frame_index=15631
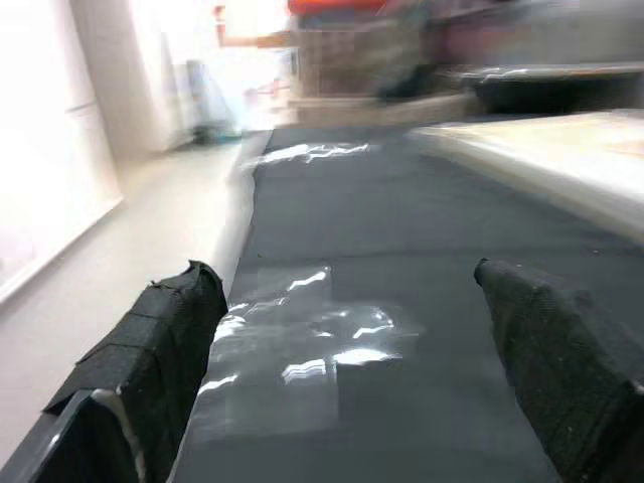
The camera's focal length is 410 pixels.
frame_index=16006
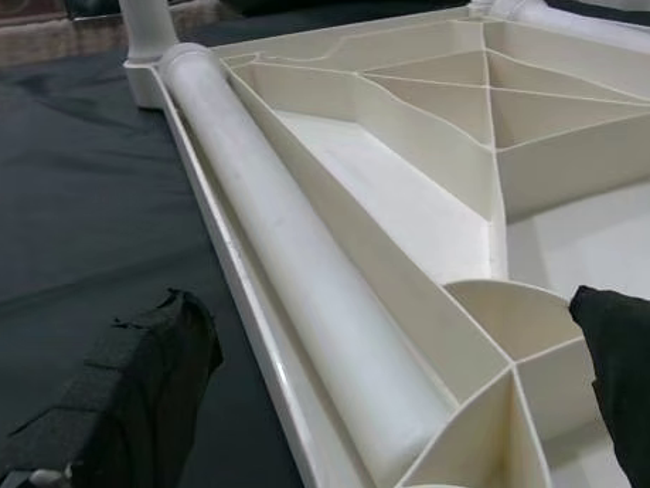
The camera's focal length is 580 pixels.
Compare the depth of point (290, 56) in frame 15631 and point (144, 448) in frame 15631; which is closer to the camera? point (144, 448) in frame 15631
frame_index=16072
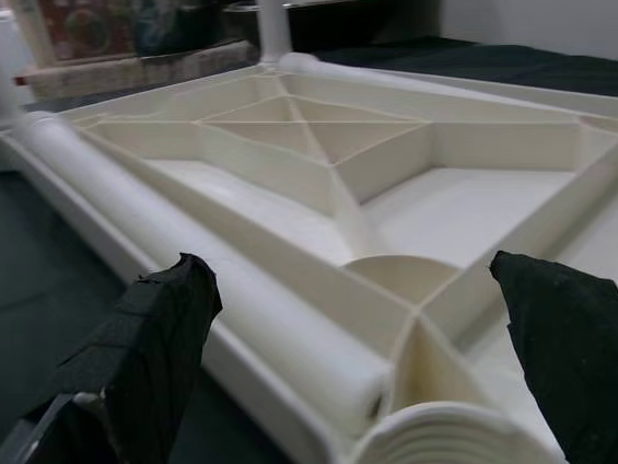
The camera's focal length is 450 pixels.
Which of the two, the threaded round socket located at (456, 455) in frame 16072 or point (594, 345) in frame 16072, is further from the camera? the threaded round socket located at (456, 455) in frame 16072
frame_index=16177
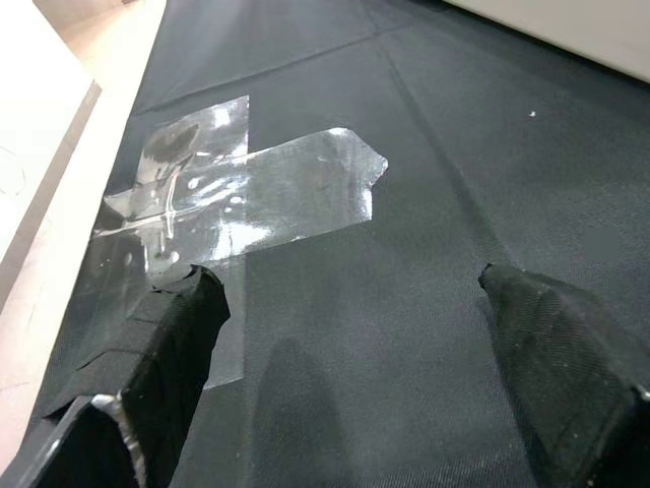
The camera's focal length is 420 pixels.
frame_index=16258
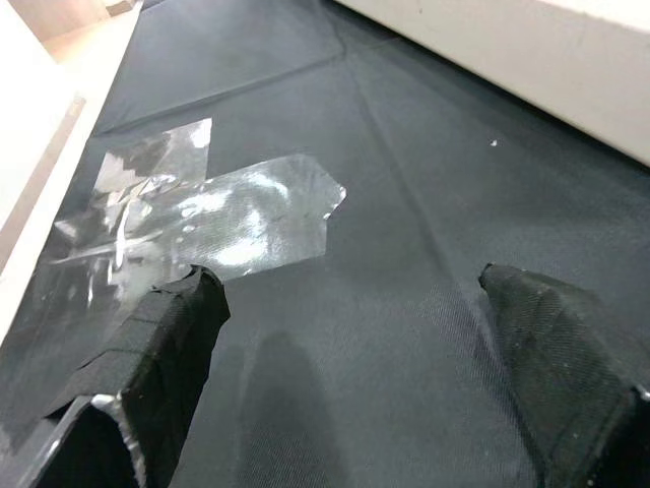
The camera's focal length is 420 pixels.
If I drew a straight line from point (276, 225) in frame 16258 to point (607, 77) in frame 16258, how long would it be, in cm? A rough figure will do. ~12 cm
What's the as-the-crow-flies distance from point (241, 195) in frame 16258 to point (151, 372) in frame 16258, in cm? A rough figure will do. ~12 cm
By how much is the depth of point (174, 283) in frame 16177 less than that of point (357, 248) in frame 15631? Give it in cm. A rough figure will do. 27 cm
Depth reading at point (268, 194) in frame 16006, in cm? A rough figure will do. ~24 cm
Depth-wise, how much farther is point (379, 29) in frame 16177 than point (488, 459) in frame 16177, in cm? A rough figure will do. ~14 cm
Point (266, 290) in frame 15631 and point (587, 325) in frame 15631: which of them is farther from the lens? point (266, 290) in frame 15631
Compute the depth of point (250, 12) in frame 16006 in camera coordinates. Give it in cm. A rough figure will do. ~91 cm
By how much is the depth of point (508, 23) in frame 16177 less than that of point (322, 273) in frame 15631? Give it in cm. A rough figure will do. 12 cm
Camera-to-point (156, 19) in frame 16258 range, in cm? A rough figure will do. ~34 cm
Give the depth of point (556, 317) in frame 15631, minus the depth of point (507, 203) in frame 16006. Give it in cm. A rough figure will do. -19 cm
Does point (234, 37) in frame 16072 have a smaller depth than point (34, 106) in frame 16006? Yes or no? no
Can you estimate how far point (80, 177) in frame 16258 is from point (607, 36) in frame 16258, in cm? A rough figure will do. ~23 cm
